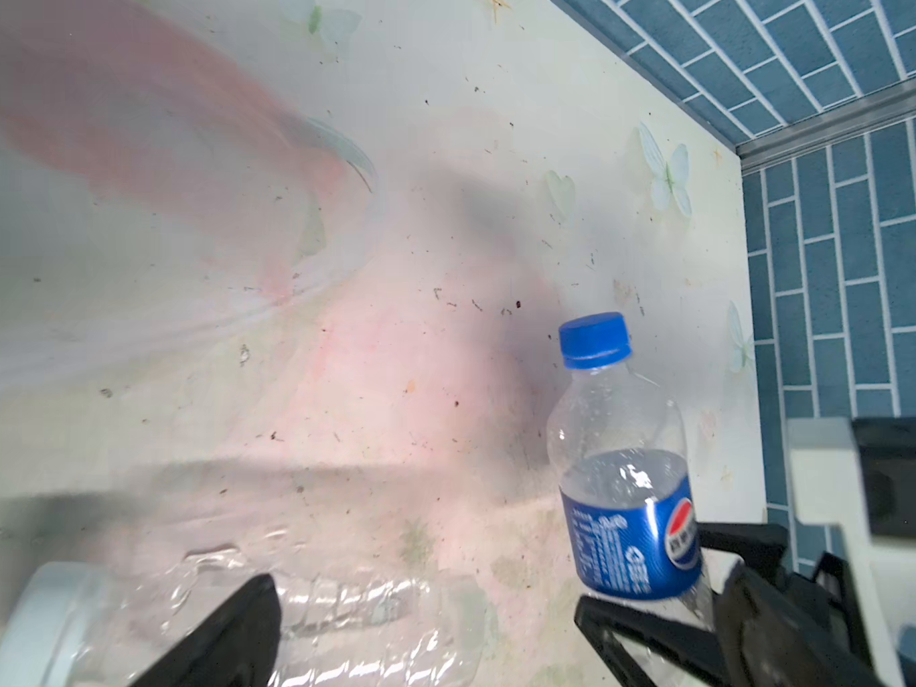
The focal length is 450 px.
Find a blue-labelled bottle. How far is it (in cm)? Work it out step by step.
Position in the image: (615, 428)
Endpoints: (560, 483), (686, 463)
Span in pixels = √((686 − 560)² + (483 − 463)²) = 128 px
Physical span ≈ 5.5 cm
Distance = focal length × physical span ÷ span in pixels = 450 × 5.5 ÷ 128 = 19.3 cm
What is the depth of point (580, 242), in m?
0.37
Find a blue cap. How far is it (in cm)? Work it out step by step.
Position in the image: (592, 339)
Endpoints: (561, 349), (627, 334)
Span in pixels = √((627 − 561)² + (349 − 334)²) = 68 px
Physical span ≈ 2.9 cm
Distance = focal length × physical span ÷ span in pixels = 450 × 2.9 ÷ 68 = 19.2 cm
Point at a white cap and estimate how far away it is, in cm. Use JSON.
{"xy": [61, 601], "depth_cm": 13.3}
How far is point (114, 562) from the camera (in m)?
0.17
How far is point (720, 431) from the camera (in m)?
0.51
